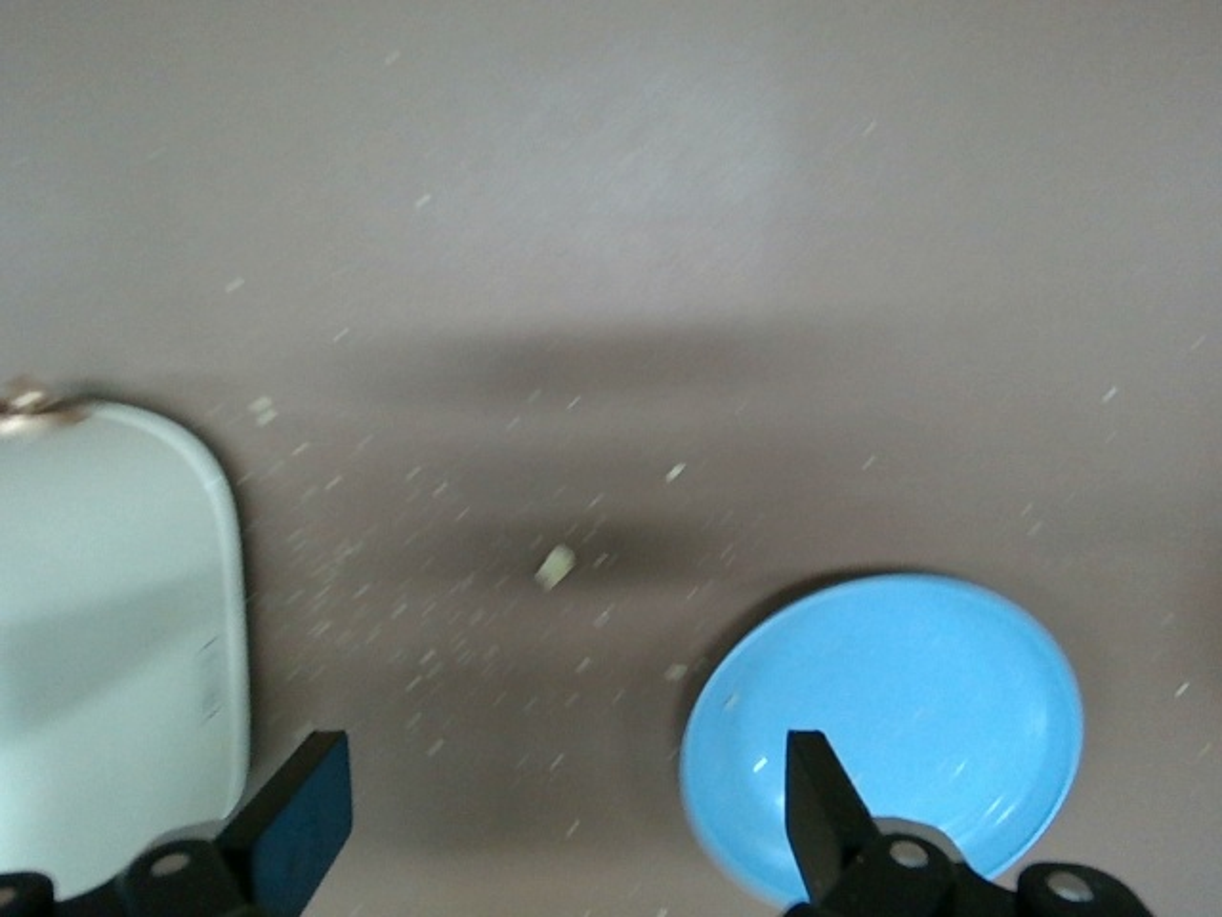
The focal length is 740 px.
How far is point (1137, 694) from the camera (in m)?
0.387
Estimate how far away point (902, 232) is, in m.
0.325
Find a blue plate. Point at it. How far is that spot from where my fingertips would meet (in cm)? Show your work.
Where the fingertips would meet: pixel (571, 745), depth: about 16.4 cm
Blue plate: pixel (940, 692), depth: about 37.8 cm
Forward = object depth - fingertip depth = 37.8 - 16.4 = 21.4 cm
Right of the fingertips: about 17.6 cm
Down from the fingertips: about 5.4 cm
Straight-line distance = sqrt(forward^2 + right^2 + down^2) = sqrt(21.4^2 + 17.6^2 + 5.4^2) = 28.2 cm
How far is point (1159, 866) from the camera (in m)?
0.416
